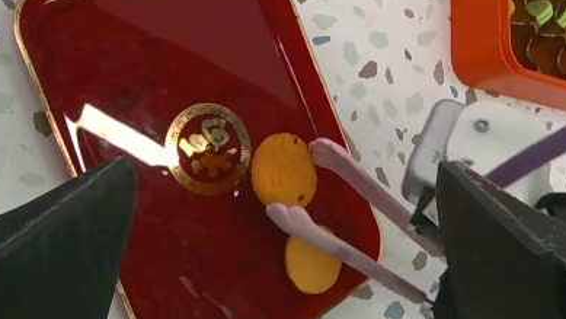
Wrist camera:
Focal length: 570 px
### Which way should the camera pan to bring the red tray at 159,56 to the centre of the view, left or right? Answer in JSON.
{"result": "left"}

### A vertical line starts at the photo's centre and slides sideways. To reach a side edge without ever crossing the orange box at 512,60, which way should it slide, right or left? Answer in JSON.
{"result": "left"}

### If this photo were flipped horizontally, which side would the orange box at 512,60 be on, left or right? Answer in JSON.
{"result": "left"}

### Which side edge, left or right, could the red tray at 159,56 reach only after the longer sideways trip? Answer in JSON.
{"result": "right"}

